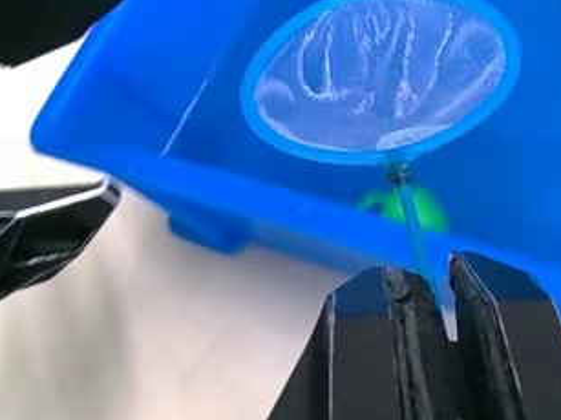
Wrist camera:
(1) What is the distance between the camera and pixel (64, 377)?
Solution: 295 mm
(2) Of the two, pixel (293, 114) and pixel (404, 324), which one is farther back?
Solution: pixel (293, 114)
(3) How much farther off is pixel (176, 358) than pixel (455, 84)?
Solution: 81 mm
